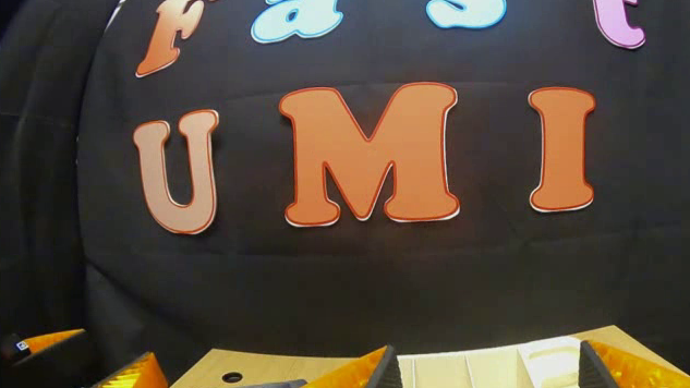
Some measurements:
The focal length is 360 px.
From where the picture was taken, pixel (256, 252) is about 0.743 meters away.
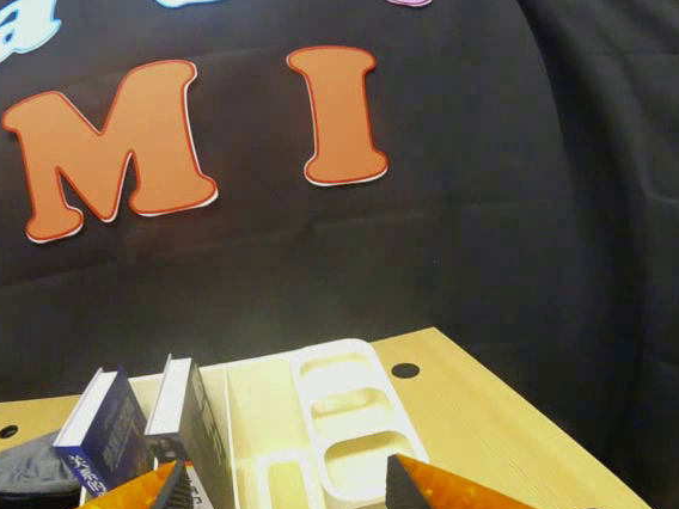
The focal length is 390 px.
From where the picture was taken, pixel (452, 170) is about 0.792 meters away.
